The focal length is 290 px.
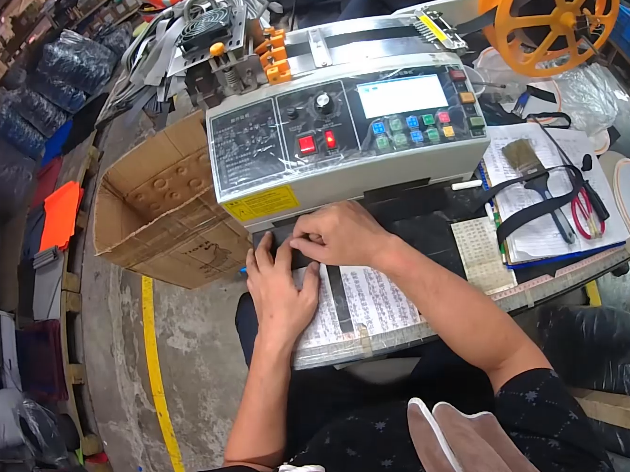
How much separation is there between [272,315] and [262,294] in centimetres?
3.6

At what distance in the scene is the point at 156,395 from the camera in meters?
1.13

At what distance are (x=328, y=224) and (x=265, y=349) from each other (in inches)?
7.61

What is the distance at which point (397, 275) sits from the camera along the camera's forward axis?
376 mm

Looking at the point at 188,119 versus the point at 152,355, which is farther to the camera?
the point at 152,355

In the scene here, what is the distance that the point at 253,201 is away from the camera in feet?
1.34

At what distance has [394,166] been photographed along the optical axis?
42.1cm

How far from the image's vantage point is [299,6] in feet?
1.82

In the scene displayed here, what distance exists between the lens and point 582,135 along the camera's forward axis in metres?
0.42

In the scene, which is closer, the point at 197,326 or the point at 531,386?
the point at 531,386

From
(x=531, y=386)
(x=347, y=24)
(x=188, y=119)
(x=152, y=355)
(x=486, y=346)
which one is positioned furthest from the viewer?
(x=152, y=355)

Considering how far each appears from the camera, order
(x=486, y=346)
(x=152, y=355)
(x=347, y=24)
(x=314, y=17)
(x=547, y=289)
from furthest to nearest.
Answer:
(x=152, y=355), (x=314, y=17), (x=347, y=24), (x=547, y=289), (x=486, y=346)

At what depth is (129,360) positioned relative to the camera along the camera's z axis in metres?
1.23

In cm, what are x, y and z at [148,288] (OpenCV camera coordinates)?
(-88.8, 26.3, 132.7)

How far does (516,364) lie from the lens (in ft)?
0.89

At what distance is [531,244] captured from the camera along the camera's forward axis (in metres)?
0.38

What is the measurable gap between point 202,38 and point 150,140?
41.8cm

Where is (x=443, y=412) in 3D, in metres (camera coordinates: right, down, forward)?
(0.140, 0.202, 0.260)

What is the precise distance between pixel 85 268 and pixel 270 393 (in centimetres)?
194.0

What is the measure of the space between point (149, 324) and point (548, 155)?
5.483 feet

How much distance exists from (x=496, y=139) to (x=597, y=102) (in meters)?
0.49

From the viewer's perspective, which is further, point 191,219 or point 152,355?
point 152,355

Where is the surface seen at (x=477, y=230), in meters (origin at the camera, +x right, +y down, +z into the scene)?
(0.268, -0.011, 0.426)
